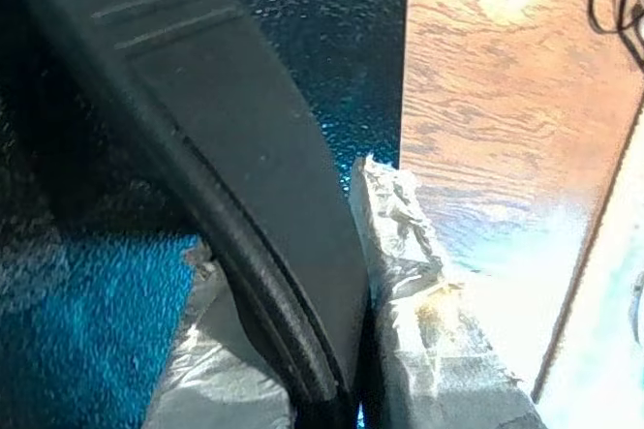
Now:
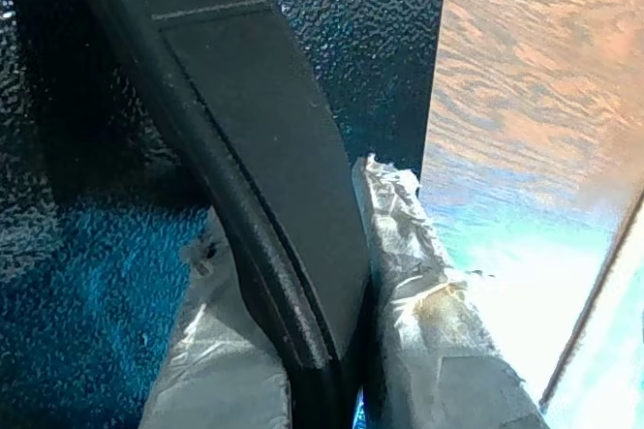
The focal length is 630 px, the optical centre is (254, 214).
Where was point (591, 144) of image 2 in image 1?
[538, 156]
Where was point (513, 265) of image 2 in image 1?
[472, 277]
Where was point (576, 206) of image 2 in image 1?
[532, 215]
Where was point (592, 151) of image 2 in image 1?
[540, 162]
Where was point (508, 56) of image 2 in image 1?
[431, 86]
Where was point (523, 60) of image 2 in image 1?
[447, 87]
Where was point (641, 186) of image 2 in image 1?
[603, 190]
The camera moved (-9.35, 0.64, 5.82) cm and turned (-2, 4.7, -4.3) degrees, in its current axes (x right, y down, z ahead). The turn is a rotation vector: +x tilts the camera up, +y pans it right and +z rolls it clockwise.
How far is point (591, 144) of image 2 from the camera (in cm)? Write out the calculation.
In image 1: (538, 156)
Lens distortion: small
Without the rotation = (538, 156) rotated by (2, -4.7, 4.3) degrees = (483, 155)
Parallax in x = 483 − 591 = -108 px
Pixels from centre = 483 − 254 = 229 px
Depth = (focal length × move right − pixels from centre × move ahead) ÷ parallax = (630 × (-9.35) − 229 × 5.82) ÷ (-108) = (-5890.5 − 1332.78) ÷ (-108) = -7223.28 ÷ (-108) = 66.9 cm
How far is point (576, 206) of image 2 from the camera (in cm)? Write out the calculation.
In image 1: (532, 215)
Lens distortion: small
Without the rotation = (532, 215) rotated by (2, -4.7, 4.3) degrees = (472, 212)
Parallax in x = 472 − 576 = -104 px
Pixels from centre = 472 − 254 = 218 px
Depth = (focal length × move right − pixels from centre × move ahead) ÷ parallax = (630 × (-9.35) − 218 × 5.82) ÷ (-104) = (-5890.5 − 1268.76) ÷ (-104) = -7159.26 ÷ (-104) = 68.8 cm
